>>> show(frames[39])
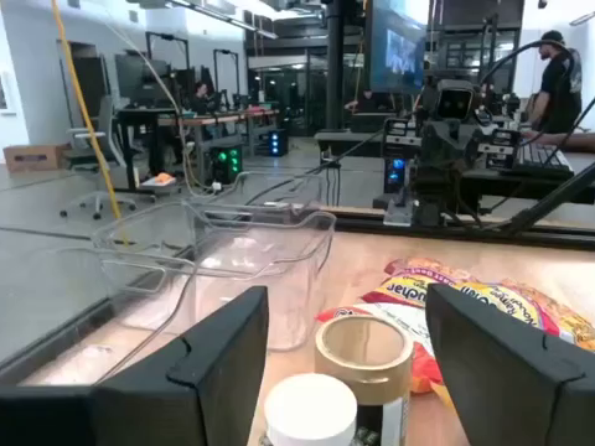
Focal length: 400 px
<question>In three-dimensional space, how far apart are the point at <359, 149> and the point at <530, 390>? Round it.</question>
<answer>110 centimetres</answer>
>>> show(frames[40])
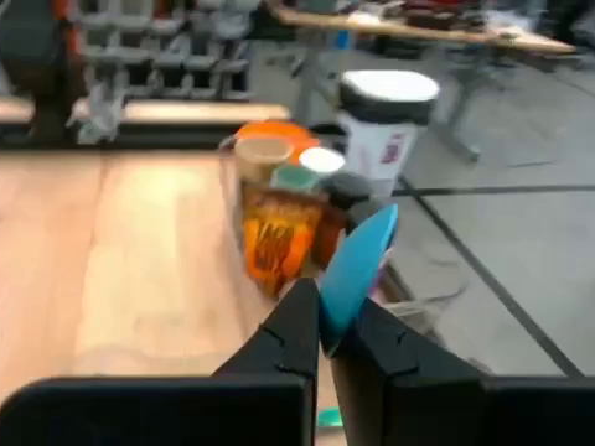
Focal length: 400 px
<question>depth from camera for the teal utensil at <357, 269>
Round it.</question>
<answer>9 centimetres</answer>
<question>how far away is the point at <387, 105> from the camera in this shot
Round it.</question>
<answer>171 centimetres</answer>
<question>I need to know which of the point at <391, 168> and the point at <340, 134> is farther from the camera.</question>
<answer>the point at <391, 168></answer>
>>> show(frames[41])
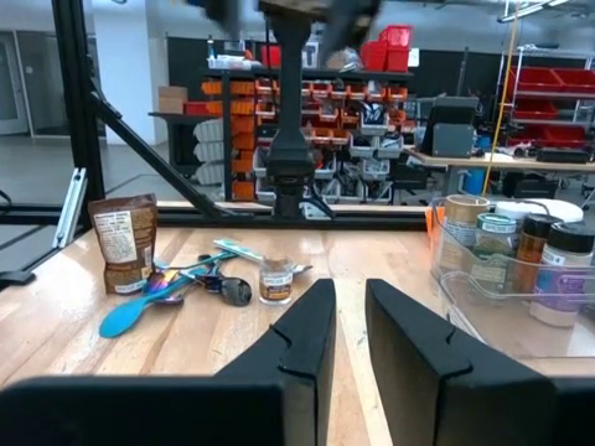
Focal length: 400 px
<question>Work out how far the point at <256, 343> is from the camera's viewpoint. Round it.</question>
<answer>7 centimetres</answer>
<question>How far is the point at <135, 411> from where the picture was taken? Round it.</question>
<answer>4 centimetres</answer>
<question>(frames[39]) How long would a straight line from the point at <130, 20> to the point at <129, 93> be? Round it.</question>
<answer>206 centimetres</answer>
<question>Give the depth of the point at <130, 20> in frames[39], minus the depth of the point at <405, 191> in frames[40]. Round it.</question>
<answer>282 centimetres</answer>
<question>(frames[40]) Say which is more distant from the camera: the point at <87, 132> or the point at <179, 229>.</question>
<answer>the point at <87, 132></answer>
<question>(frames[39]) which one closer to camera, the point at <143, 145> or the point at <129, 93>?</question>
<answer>the point at <129, 93></answer>
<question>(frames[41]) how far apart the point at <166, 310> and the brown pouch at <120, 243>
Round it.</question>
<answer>10 centimetres</answer>
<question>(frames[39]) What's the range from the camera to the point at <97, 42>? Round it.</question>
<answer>520 centimetres</answer>
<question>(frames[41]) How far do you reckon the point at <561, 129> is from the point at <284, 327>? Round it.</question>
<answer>422 centimetres</answer>
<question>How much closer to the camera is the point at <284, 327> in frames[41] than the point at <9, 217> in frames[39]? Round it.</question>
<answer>373 centimetres</answer>
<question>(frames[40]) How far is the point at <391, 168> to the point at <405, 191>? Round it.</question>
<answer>29 centimetres</answer>
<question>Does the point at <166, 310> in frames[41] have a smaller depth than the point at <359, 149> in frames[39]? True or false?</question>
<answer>true</answer>
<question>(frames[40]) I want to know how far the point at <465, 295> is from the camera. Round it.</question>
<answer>167 centimetres</answer>
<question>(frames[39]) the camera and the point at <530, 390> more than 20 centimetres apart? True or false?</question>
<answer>false</answer>
